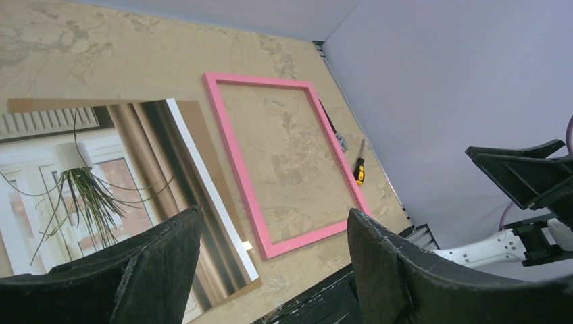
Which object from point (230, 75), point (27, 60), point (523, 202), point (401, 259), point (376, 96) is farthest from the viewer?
point (376, 96)

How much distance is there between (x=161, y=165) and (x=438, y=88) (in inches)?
29.05

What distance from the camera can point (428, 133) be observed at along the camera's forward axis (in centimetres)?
84.6

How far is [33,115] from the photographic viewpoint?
1.461ft

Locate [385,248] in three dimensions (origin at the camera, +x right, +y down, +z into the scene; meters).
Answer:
(0.030, 0.026, 0.091)

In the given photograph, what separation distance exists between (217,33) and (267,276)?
626 millimetres

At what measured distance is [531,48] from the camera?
645 millimetres

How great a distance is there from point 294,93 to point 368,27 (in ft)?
1.181

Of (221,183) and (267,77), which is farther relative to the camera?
(267,77)

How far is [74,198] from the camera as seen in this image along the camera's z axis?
427mm

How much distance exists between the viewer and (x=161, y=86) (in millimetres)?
601

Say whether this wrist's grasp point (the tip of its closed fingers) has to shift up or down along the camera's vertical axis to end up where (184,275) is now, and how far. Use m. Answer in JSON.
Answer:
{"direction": "down", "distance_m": 0.022}

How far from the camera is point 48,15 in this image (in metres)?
0.538

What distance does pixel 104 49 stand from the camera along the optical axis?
0.569 m

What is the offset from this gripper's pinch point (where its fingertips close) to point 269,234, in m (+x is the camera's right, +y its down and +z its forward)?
(-0.036, 0.116, 0.435)

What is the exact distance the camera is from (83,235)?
413 millimetres

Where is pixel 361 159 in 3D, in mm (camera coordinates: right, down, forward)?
(202, -14, 838)

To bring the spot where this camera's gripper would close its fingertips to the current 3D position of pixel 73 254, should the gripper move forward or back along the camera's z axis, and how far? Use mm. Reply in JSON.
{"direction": "forward", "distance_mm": 249}

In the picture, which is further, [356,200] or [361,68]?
[361,68]

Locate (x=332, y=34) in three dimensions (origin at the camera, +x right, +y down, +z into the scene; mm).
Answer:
(152, -474, 1049)

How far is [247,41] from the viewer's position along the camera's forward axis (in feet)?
2.719

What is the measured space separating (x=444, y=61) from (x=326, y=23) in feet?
1.349

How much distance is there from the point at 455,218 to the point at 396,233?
17.9 cm

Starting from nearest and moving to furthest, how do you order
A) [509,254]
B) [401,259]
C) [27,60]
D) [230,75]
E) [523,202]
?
1. [401,259]
2. [523,202]
3. [27,60]
4. [509,254]
5. [230,75]

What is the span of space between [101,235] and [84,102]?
23.8 cm

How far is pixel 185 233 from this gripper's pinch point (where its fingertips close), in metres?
0.046

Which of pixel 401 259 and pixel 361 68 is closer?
pixel 401 259
